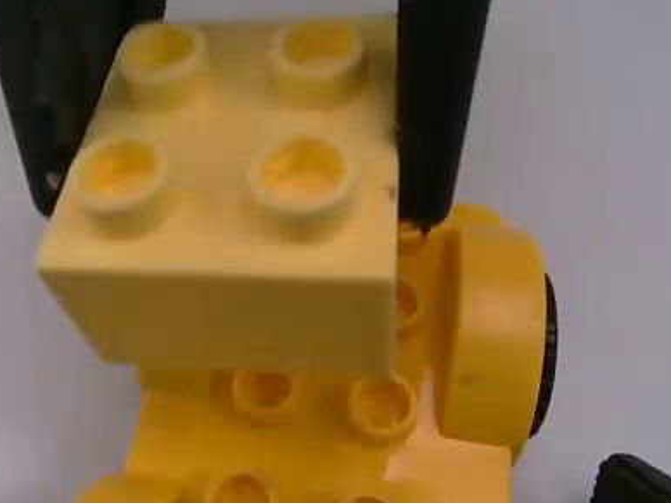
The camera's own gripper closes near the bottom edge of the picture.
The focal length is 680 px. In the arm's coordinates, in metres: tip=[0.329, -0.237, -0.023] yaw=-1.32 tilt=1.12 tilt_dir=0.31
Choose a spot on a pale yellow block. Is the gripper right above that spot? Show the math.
Pale yellow block: pixel (217, 322)
Going straight down, the gripper lands at: (269, 496)
Gap right in the image ~ 0.000 m
Gap up in the image ~ 0.004 m
Image right, in the arm's axes = (cos(yaw), sin(yaw)) = (cos(-1.32), sin(-1.32)) = (0.248, -0.969)
Image up, in the arm's axes = (-sin(yaw), cos(yaw)) = (0.969, 0.248)
Move = gap right * image right + gap up * image up = 0.000 * (0.248, -0.969) + 0.004 * (0.969, 0.248) = (0.004, 0.001) m
Target = tip + move = (0.329, -0.237) + (0.004, 0.001) = (0.333, -0.236) m
Distance to move = sqrt(0.004**2 + 0.001**2) = 0.004 m
Lined up (within 0.02 m)? 0.004 < 0.02, so yes
